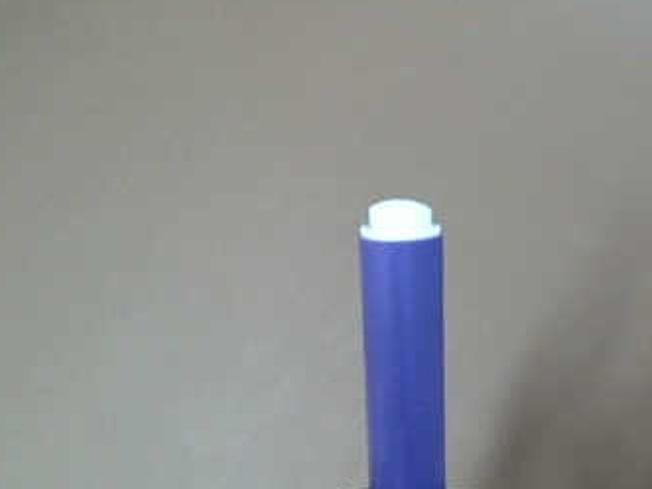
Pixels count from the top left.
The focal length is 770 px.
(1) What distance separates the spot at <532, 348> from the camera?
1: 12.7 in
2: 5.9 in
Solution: 1
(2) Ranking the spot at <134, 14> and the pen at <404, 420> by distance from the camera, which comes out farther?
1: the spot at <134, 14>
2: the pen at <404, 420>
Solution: 1
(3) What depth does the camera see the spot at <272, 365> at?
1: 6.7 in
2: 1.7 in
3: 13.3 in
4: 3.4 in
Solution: 3
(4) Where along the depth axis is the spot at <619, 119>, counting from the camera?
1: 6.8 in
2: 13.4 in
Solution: 2
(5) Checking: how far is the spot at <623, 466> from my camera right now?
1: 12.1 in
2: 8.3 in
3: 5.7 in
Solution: 1
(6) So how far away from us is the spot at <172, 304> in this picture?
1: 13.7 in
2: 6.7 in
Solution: 1
